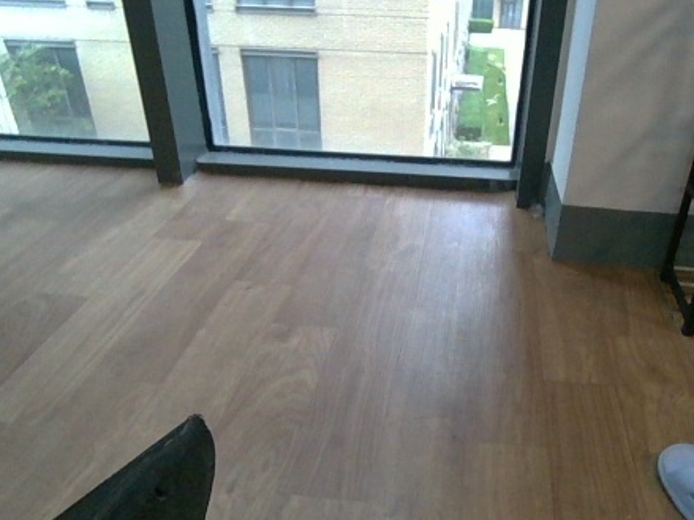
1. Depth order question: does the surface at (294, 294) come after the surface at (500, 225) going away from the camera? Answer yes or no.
No
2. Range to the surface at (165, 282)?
I'd say 1.19 meters.
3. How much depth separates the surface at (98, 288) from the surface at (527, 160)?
0.26 meters.
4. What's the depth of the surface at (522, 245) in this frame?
Roughly 1.30 meters from the viewpoint.
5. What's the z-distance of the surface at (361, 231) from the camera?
Roughly 1.38 meters from the viewpoint.
